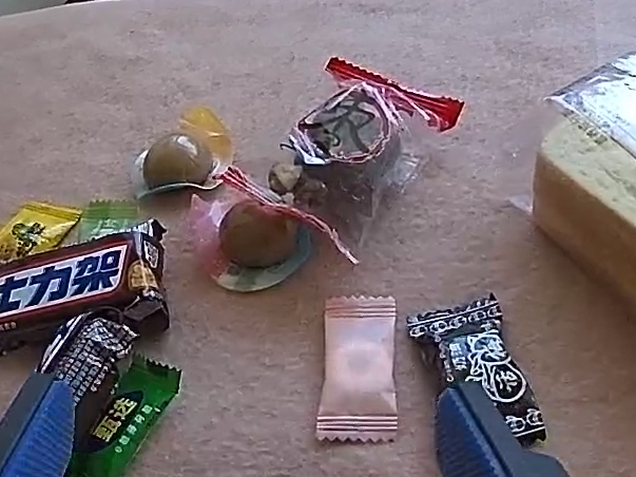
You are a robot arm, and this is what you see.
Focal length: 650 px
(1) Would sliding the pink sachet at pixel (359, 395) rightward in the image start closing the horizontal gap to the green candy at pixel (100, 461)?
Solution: No
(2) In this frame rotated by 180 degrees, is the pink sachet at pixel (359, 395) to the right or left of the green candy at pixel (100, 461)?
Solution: Left
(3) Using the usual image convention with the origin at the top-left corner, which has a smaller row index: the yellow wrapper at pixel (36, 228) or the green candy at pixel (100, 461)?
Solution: The yellow wrapper
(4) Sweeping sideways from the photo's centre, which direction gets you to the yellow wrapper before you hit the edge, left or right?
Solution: Left
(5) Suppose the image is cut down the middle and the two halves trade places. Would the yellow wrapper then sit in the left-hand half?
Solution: No
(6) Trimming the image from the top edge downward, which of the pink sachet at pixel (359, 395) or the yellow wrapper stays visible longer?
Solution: The pink sachet
